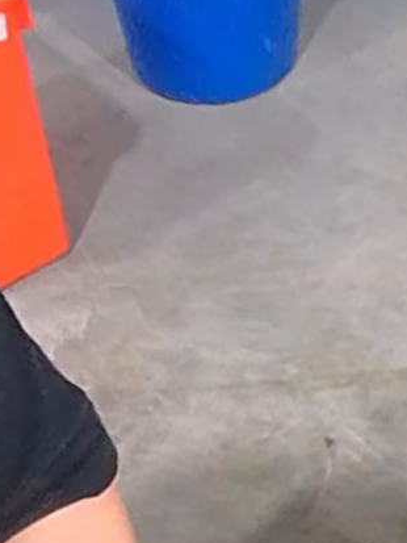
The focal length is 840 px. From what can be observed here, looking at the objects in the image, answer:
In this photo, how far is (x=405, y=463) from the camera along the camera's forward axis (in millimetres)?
1253

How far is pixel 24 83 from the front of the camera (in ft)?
4.267

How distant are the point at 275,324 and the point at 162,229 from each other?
338 mm

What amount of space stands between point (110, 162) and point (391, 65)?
0.756 meters

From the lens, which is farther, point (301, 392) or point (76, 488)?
point (301, 392)

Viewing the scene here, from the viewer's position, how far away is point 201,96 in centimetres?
192.5

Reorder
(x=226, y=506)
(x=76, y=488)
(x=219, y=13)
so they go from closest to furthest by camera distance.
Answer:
1. (x=76, y=488)
2. (x=226, y=506)
3. (x=219, y=13)

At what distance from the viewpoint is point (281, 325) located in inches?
58.09

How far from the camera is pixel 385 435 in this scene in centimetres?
128.8

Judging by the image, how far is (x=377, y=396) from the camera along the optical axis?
1336mm

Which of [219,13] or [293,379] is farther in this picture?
[219,13]

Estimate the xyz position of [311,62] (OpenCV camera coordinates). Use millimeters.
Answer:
(262, -502, 2023)

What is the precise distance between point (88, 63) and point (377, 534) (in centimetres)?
133.9

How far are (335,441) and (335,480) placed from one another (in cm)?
6.8

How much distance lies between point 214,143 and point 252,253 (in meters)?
0.340

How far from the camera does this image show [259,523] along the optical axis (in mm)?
1176

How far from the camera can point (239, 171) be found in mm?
1804

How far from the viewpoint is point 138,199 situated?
175.2cm

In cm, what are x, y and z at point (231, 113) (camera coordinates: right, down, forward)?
(6.6, -35.8, 192.6)

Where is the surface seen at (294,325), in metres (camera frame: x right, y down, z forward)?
(0.161, 0.095, 1.469)

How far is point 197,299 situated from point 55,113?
2.084 ft

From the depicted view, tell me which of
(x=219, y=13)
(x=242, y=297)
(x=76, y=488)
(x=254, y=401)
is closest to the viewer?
(x=76, y=488)

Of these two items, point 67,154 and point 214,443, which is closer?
point 214,443
